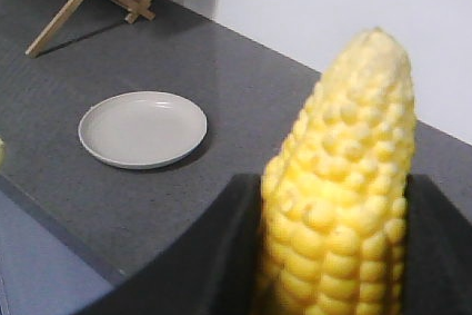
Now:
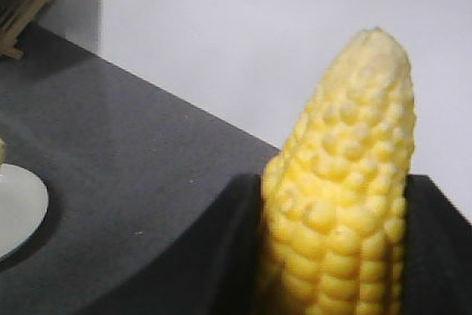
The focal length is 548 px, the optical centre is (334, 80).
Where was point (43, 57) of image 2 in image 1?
[170, 19]
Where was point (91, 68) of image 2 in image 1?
[206, 31]
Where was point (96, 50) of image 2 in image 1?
[211, 15]
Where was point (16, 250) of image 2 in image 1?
[186, 154]
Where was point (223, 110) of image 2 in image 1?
[324, 65]
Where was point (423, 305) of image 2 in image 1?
on the gripper
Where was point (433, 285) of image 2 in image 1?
on the gripper
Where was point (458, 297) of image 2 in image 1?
on the gripper
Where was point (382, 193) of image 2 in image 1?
moved
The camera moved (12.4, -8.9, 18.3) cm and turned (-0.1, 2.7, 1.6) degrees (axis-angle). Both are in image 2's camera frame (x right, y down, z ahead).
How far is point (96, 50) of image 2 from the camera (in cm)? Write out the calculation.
Match in image 1: (211, 15)
Lens distortion: small
Without the rotation = (211, 15) rotated by (0.1, -2.7, -1.6) degrees = (182, 17)
Disparity in x = 182 − 96 = 86 px
Pixels from centre = 182 − 334 = -152 px
Depth = (focal length × move right − pixels from centre × move ahead) / disparity = (548 × 12.4 − (-152) × 18.3) / 86 = (6795.2 − (-2781.6)) / 86 = 9576.8 / 86 = 111.4 cm
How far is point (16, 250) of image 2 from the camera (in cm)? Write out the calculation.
Match in image 1: (186, 154)
Lens distortion: small
Without the rotation = (186, 154) rotated by (0.1, -2.7, -1.6) degrees = (160, 159)
Disparity in x = 160 − 16 = 144 px
Pixels from centre = 160 − 334 = -174 px
Depth = (focal length × move right − pixels from centre × move ahead) / disparity = (548 × 12.4 − (-174) × 18.3) / 144 = (6795.2 − (-3184.2)) / 144 = 9979.4 / 144 = 69.3 cm
